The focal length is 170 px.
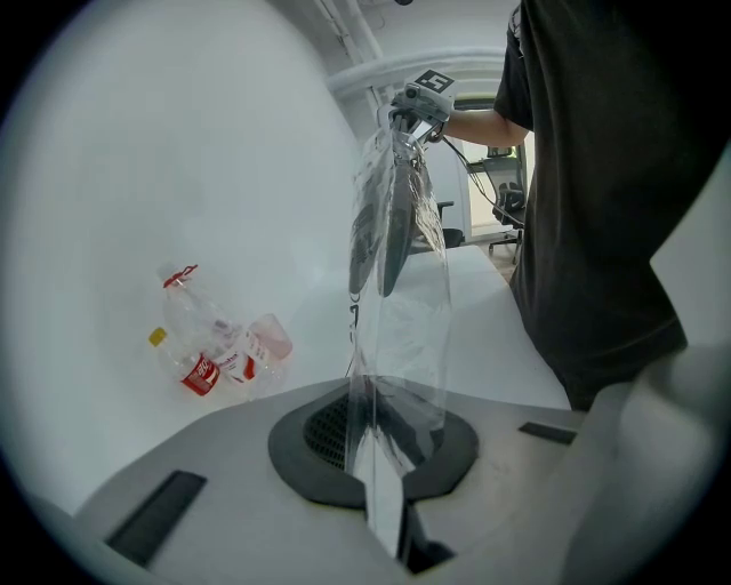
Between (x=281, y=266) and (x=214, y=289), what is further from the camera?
(x=281, y=266)

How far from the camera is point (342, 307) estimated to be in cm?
48.2

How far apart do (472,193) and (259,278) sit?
97.92 inches

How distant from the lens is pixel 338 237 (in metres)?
0.878

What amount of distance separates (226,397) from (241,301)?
203mm

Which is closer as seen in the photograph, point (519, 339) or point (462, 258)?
point (519, 339)

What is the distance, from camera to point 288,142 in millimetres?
526

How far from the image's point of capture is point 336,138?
1.029 metres

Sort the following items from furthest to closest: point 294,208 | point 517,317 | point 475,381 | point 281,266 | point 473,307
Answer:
1. point 294,208
2. point 281,266
3. point 473,307
4. point 517,317
5. point 475,381

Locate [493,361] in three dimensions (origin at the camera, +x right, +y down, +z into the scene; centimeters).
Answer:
(21.0, 11.7, 23.4)

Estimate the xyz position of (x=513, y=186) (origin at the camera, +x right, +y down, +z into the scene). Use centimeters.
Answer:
(153.4, -108.3, 130.6)

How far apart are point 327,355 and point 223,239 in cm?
34.6

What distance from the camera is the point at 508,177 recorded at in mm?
1372

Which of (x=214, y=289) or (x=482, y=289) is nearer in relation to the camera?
(x=214, y=289)

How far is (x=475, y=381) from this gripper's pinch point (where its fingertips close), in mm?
217

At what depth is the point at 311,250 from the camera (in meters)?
0.630

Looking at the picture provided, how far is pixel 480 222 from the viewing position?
207.2 centimetres

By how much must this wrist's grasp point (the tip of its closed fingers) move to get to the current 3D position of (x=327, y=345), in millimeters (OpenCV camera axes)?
(-97, 74, 274)

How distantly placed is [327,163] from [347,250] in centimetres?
52.2

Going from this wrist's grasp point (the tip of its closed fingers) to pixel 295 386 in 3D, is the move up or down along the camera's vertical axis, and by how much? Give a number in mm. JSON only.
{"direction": "down", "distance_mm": 144}

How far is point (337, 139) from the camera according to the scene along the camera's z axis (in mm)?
1045

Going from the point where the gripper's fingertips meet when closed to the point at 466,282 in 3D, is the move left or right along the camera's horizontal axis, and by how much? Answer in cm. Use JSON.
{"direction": "right", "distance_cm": 24.8}

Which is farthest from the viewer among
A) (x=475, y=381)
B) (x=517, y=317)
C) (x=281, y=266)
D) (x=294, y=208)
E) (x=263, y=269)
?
(x=294, y=208)

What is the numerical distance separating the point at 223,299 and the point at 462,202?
7.644 feet

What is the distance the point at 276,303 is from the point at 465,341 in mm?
460

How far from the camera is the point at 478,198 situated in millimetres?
1859

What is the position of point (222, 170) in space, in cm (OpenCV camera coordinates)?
(-34.4, -28.8, 29.1)
